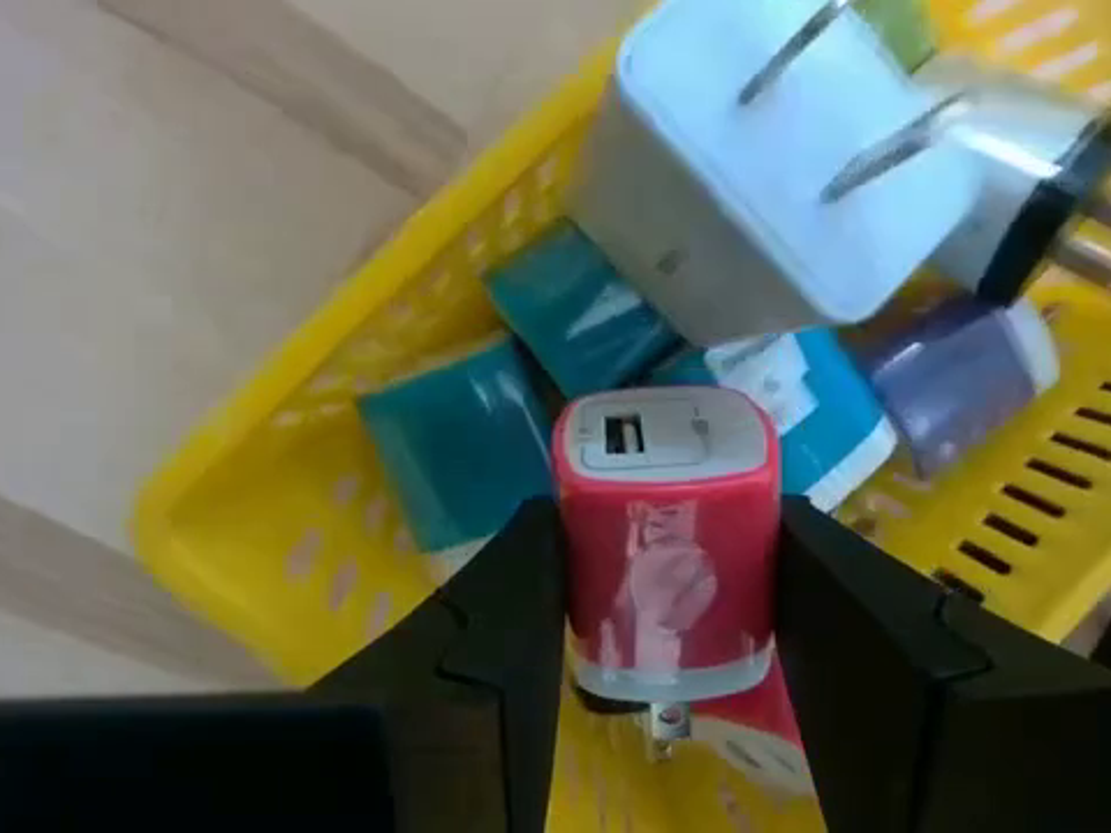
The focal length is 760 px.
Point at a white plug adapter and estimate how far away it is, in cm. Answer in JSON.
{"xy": [776, 172], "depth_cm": 7.6}
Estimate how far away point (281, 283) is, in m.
0.14
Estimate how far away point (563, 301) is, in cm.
11.3
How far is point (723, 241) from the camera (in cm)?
8.2
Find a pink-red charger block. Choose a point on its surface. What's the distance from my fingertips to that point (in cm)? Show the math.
Where the fingertips would meet: pixel (683, 538), depth ≈ 10.9 cm
Pink-red charger block: pixel (665, 544), depth ≈ 9.2 cm
Forward = object depth − fingertip depth = 9.2 − 10.9 = -1.7 cm
Right of the fingertips ≈ -0.4 cm
Down from the fingertips ≈ -0.2 cm
Total distance = √(forward² + right² + down²) = √((-1.7)² + (-0.4)² + (-0.2)²) = 1.8 cm
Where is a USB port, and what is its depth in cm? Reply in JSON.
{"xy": [628, 433], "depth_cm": 9.9}
